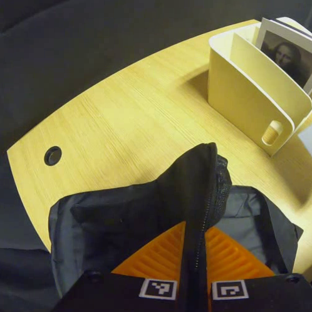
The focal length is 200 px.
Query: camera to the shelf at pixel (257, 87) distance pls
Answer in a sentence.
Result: The shelf at pixel (257, 87) is at a depth of 0.292 m.
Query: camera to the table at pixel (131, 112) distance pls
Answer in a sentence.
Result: The table at pixel (131, 112) is at a depth of 0.510 m.
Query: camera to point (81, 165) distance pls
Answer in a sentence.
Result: Point (81, 165) is at a depth of 0.468 m.
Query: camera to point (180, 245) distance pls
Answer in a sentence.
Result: Point (180, 245) is at a depth of 0.107 m.
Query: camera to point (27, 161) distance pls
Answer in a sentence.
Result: Point (27, 161) is at a depth of 0.505 m.
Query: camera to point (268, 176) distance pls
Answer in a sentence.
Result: Point (268, 176) is at a depth of 0.385 m.
